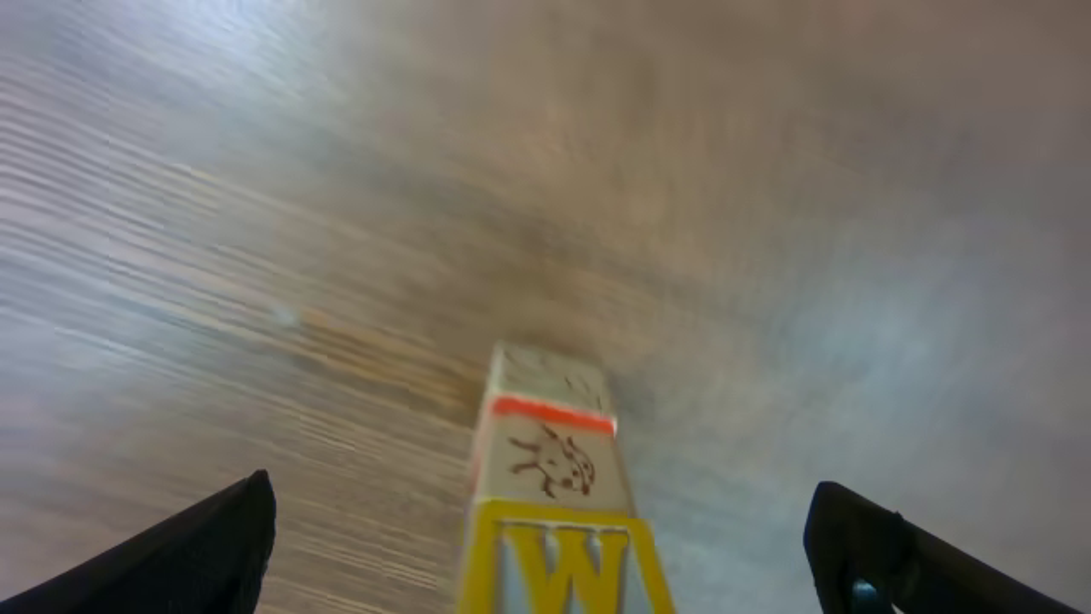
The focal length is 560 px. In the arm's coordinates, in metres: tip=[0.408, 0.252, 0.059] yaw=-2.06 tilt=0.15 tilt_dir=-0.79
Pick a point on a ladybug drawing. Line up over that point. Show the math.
Ladybug drawing: at (563, 461)
Spot straight below the gripper: (536, 455)
Gap right in the image ≈ 0.005 m
Gap up in the image ≈ -0.003 m
Image right, in the arm's axes = (cos(yaw), sin(yaw)) = (cos(-2.06), sin(-2.06)) = (-0.470, -0.883)
Image up, in the arm's axes = (-sin(yaw), cos(yaw)) = (0.883, -0.470)
Move = gap right × image right + gap up × image up = 0.005 × (-0.470, -0.883) + (-0.003) × (0.883, -0.470) = (-0.005, -0.003) m
Goal = tip + move = (0.408, 0.252) + (-0.005, -0.003) = (0.403, 0.249) m
Distance to move = √((-0.005)² + (-0.003)²) = 0.006 m
Lined up to begin with (within 0.02 m)? 0.006 < 0.02, so yes
